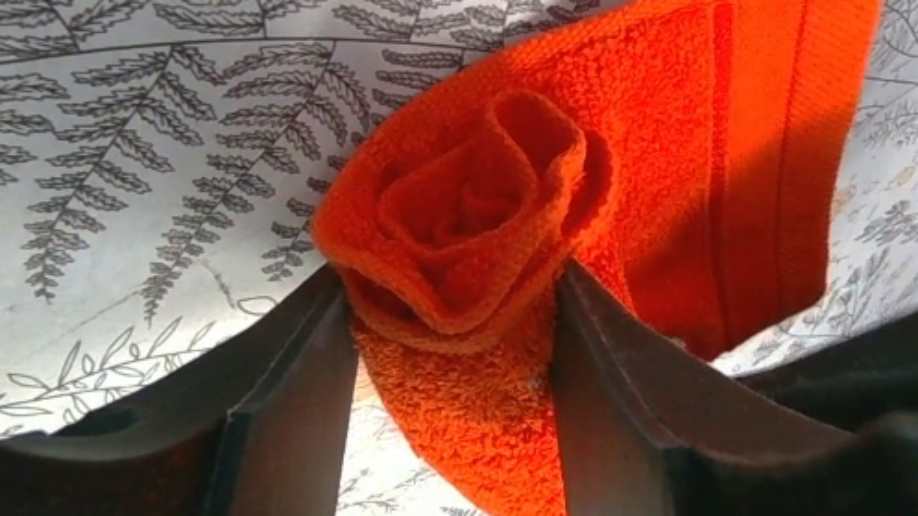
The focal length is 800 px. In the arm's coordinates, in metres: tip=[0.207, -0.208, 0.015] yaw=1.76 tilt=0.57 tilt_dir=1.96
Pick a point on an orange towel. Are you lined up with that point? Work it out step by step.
Orange towel: pixel (627, 148)
Where the gripper would land: (451, 271)
Gap right in the image: about 0.042 m
Gap up in the image: about 0.009 m
Image right, in the arm's axes = (cos(yaw), sin(yaw)) = (cos(1.76), sin(1.76)) = (-0.188, 0.982)
Image up, in the arm's axes = (-sin(yaw), cos(yaw)) = (-0.982, -0.188)
Move = gap right * image right + gap up * image up = 0.042 * (-0.188, 0.982) + 0.009 * (-0.982, -0.188) = (-0.017, 0.040) m
New position = tip + move = (0.207, -0.208) + (-0.017, 0.040) = (0.190, -0.168) m
Distance to move = sqrt((-0.017)^2 + 0.040^2) = 0.043 m
Lined up (within 0.02 m)? 0.043 >= 0.02, so no
